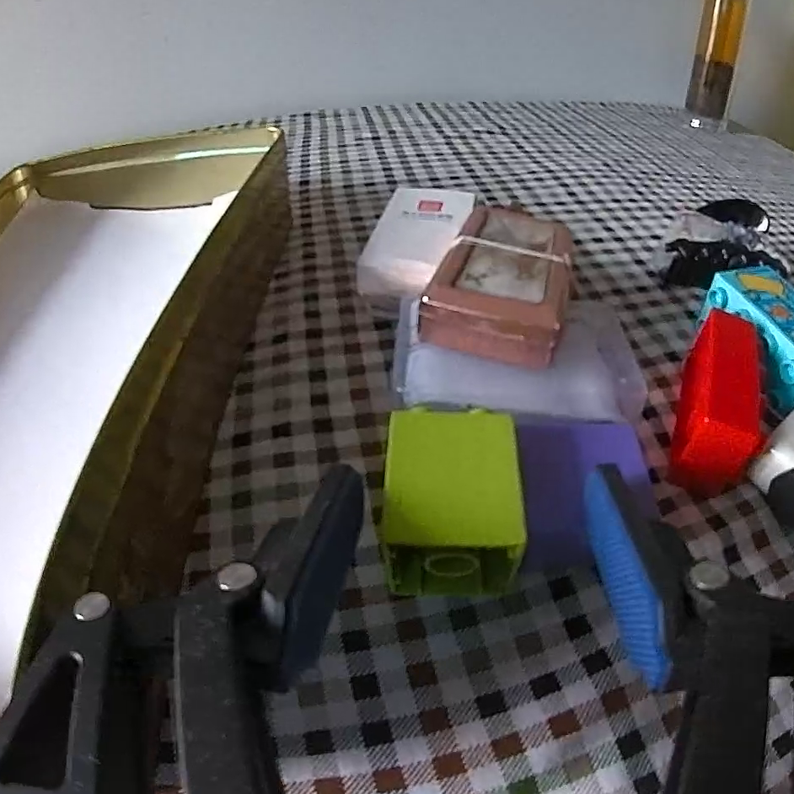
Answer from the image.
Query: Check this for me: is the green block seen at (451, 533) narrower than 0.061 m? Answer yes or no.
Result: Yes.
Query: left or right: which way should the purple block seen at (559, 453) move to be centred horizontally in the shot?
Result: Left.
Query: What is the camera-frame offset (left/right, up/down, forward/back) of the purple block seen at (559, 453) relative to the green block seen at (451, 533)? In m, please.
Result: 0.028 m right, 0.010 m up and 0.033 m forward.
